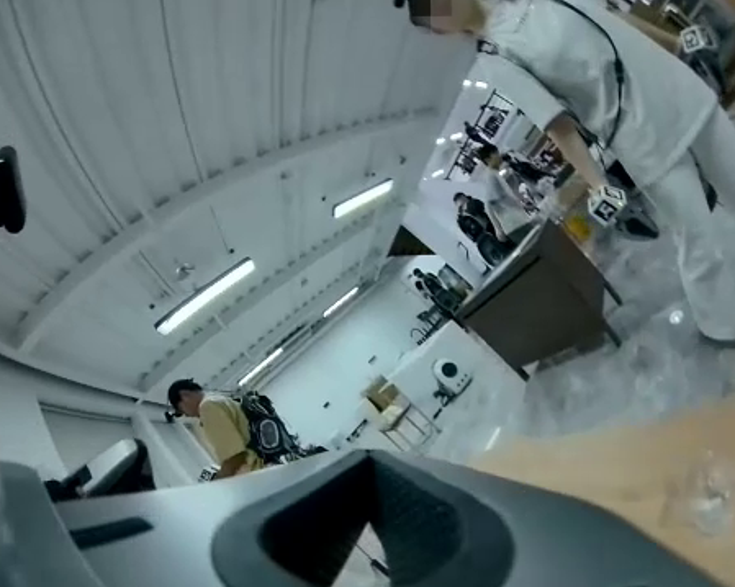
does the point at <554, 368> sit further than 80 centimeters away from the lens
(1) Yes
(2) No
1
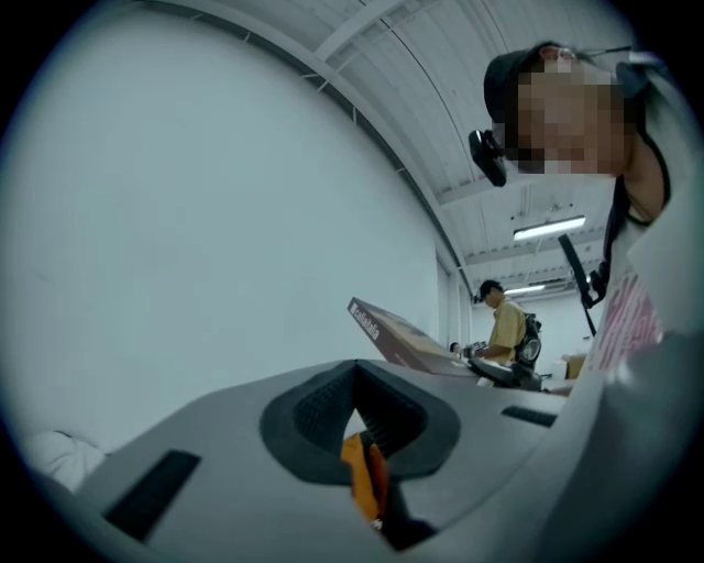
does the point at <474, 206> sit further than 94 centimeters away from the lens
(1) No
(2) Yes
2
